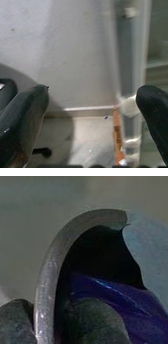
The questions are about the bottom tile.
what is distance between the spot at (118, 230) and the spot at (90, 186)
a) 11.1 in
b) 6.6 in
a) 11.1 in
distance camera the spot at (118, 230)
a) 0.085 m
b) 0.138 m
b) 0.138 m
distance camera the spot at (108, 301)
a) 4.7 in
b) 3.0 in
a) 4.7 in
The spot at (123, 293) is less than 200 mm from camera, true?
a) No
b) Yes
b) Yes
